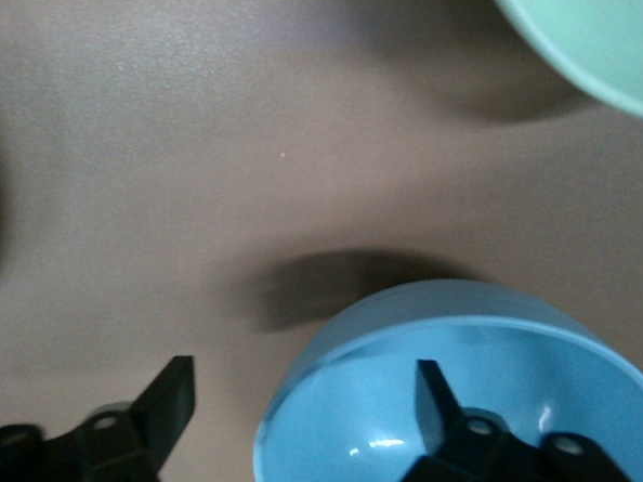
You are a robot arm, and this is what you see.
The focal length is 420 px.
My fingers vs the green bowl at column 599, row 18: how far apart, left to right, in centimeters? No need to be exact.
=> Right 8 cm.
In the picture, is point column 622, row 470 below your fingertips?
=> Yes.
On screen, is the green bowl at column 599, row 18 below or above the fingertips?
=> Above.
